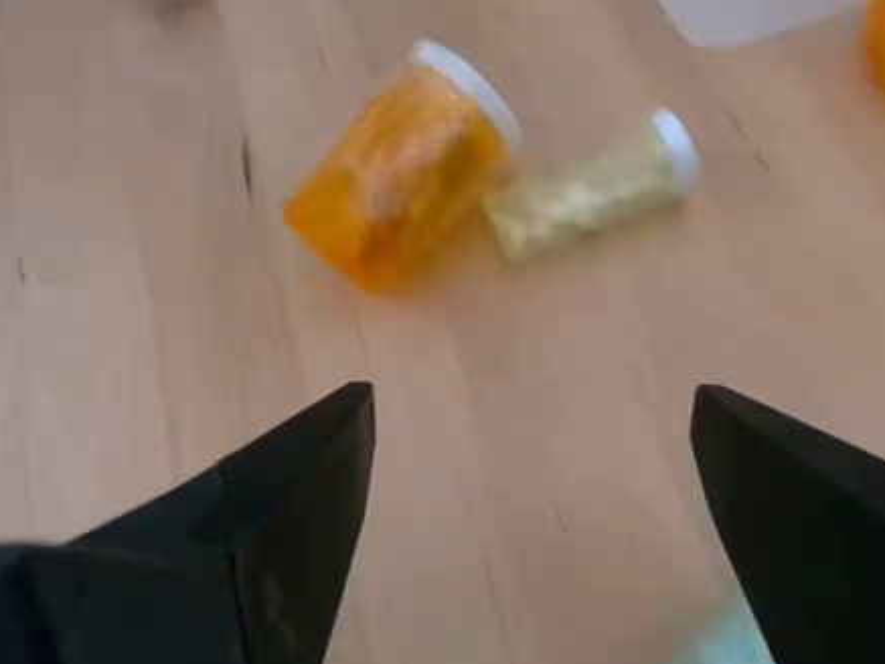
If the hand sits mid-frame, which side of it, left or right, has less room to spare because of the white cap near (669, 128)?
right

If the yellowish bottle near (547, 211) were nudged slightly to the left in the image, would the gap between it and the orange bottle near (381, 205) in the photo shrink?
yes

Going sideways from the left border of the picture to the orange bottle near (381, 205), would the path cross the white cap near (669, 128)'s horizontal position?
no

